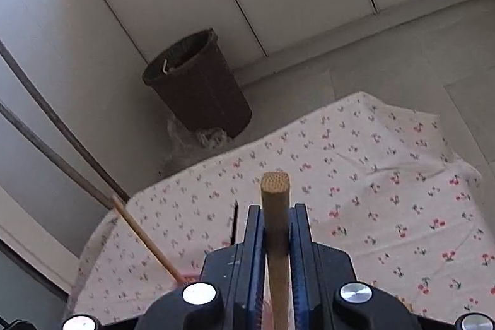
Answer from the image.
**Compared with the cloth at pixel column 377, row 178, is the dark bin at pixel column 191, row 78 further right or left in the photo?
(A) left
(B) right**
A

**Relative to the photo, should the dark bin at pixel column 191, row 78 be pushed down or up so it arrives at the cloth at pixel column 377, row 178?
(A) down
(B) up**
A

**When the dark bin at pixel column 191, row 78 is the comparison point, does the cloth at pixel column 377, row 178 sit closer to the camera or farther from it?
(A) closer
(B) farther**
A

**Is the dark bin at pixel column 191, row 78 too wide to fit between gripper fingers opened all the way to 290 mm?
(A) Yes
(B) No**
B

